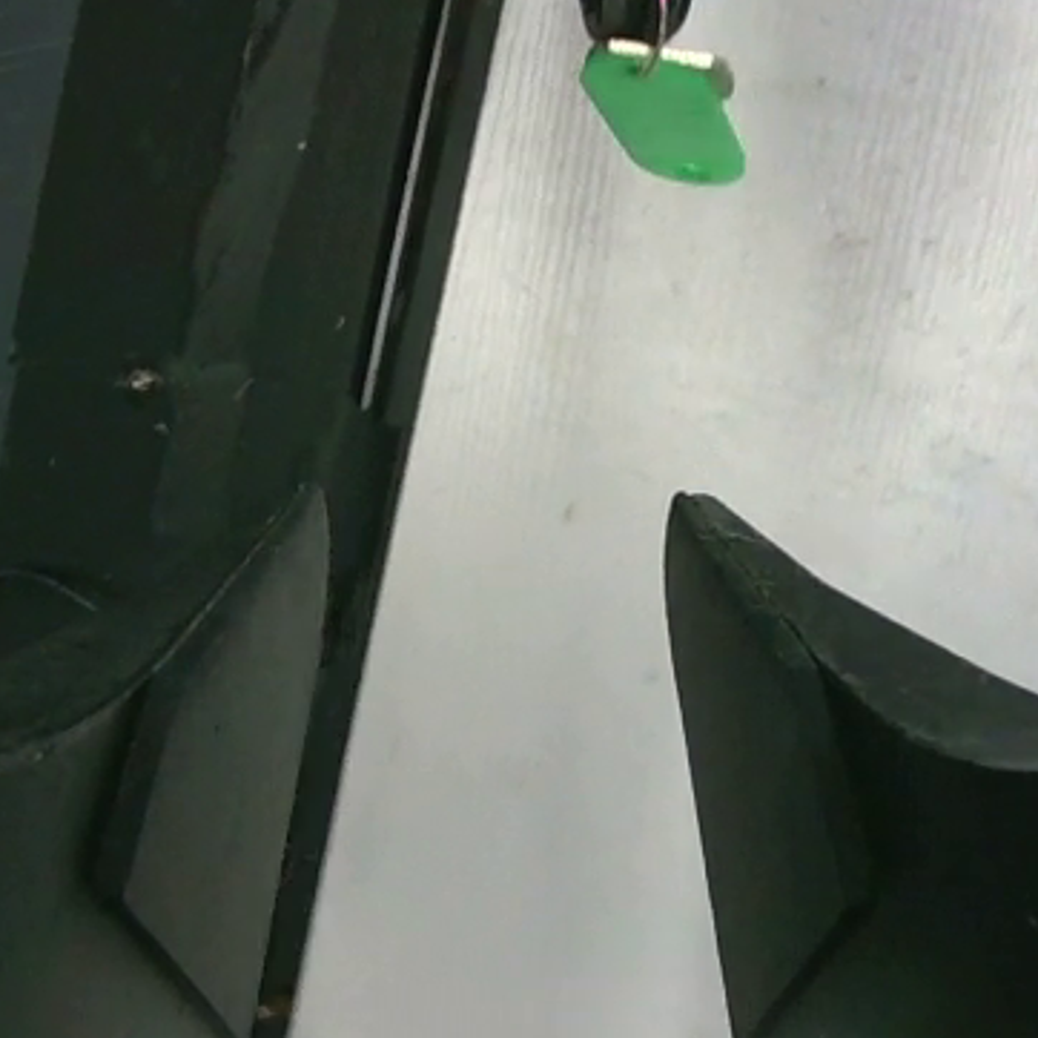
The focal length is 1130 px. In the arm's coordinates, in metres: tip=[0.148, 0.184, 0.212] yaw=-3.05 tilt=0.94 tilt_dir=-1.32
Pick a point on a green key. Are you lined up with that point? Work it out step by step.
Green key: at (658, 101)
Where the gripper would land if lowered vertically: (645, 472)
Error right in the picture ~ 0.019 m
Error up in the picture ~ 0.065 m
Picture right, in the arm's axes = (cos(yaw), sin(yaw)) = (cos(-3.05), sin(-3.05)) = (-0.996, -0.091)
Picture up, in the arm's axes = (-sin(yaw), cos(yaw)) = (0.091, -0.996)
Move = error right * picture right + error up * picture up = 0.019 * (-0.996, -0.091) + 0.065 * (0.091, -0.996) = (-0.013, -0.066) m
New position = tip + move = (0.148, 0.184) + (-0.013, -0.066) = (0.135, 0.118) m
Distance to move = sqrt((-0.013)**2 + (-0.066)**2) = 0.067 m
Lined up (within 0.02 m)? 0.067 >= 0.02, so no
